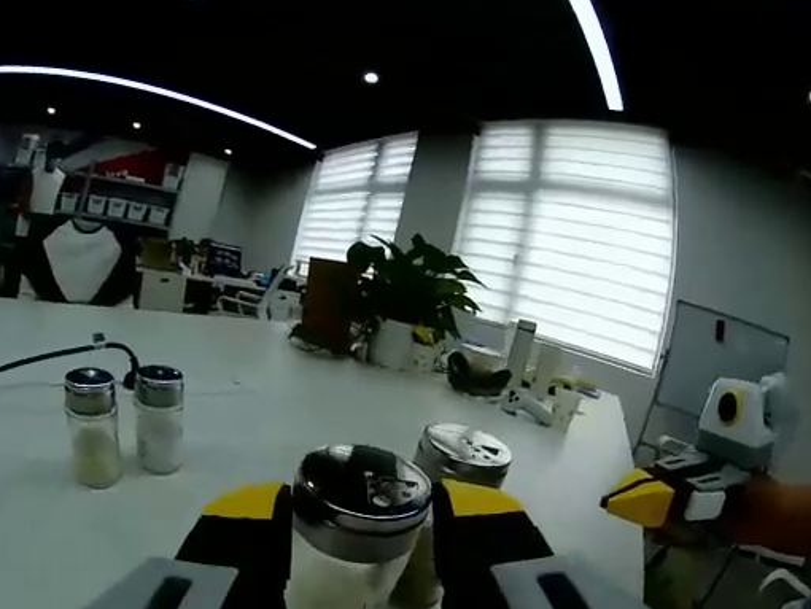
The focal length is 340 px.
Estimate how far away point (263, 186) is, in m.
4.955
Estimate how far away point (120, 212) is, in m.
3.371
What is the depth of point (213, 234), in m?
4.645
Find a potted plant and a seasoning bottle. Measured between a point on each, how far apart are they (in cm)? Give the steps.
Potted plant: pixel (412, 290), depth ≈ 84.5 cm
Seasoning bottle: pixel (158, 382), depth ≈ 22.3 cm
Offset across the image ≈ 32.3 cm
Depth offset = 84.5 − 22.3 = 62.2 cm
Distance = √(offset across the image² + depth offset²) = √(32.3² + 62.2²) = 70.1 cm
